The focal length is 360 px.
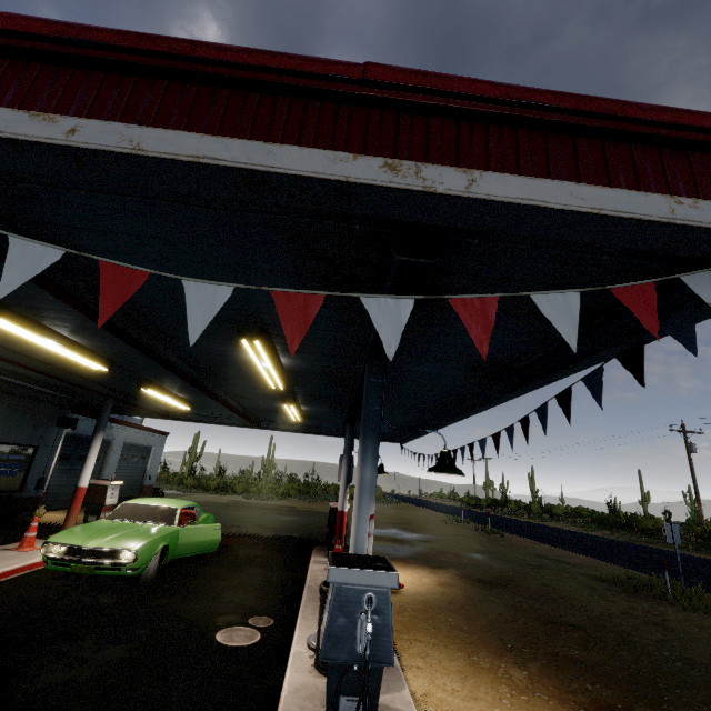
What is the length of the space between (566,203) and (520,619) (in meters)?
8.41

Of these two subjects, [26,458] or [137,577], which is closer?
[137,577]

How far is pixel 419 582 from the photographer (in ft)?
30.5

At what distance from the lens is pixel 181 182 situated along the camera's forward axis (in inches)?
79.6

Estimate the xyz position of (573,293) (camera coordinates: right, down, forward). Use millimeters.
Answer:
(1276, -360, 2078)

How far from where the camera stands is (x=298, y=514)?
23.6 meters

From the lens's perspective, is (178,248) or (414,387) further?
(414,387)

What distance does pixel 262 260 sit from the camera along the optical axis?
3.25m

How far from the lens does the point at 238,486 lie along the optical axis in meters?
45.3

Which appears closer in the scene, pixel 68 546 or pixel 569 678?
pixel 569 678

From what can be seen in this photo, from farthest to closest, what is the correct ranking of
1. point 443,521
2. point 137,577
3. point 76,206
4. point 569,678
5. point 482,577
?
point 443,521
point 482,577
point 137,577
point 569,678
point 76,206

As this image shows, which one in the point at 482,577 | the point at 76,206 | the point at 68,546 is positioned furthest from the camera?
the point at 482,577

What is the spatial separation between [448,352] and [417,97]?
11.3 feet

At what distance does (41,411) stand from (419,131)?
53.3 feet

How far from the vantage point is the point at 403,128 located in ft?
6.83

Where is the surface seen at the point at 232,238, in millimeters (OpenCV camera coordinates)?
(-1026, -979, 2971)

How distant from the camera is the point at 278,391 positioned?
862 centimetres

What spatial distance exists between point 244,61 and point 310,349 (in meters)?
3.78

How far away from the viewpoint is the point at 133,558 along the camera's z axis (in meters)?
6.89

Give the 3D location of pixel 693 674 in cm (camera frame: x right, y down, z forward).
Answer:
(493, 465, 518)

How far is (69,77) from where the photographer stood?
203cm

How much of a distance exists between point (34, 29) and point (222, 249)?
1.58m

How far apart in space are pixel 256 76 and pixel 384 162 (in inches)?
35.5
